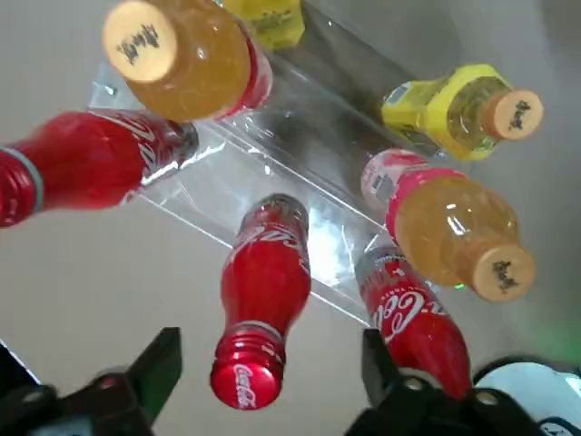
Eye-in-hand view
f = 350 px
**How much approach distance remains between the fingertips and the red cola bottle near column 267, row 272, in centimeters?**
About 2.3 cm

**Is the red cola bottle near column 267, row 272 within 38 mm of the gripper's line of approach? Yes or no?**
Yes

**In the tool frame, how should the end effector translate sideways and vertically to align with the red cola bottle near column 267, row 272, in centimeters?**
0.4 cm to the left and 2.3 cm up

